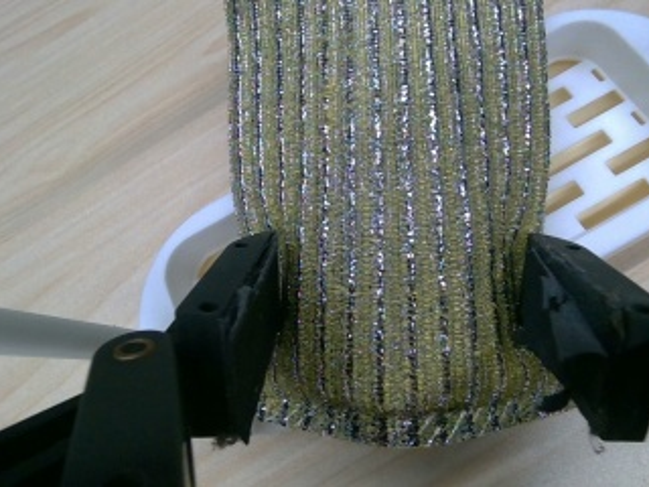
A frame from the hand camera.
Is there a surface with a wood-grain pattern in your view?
Yes, the surface under the objects has a light wood-grain pattern.
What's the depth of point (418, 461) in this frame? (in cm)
12.0
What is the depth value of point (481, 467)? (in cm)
11.6
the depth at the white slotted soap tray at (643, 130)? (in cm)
11.6
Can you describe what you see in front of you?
My two black gripper jaws are on either side of a yellowish-green fabric item with shiny silver stripes, possibly a scrubbing sponge. Behind it is a white tray with slots, resting on a light wood-grain surface. A pale bar also reaches in from the left edge.
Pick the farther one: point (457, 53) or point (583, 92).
point (583, 92)
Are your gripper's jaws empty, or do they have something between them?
They have a striped, glittery piece of fabric between them.
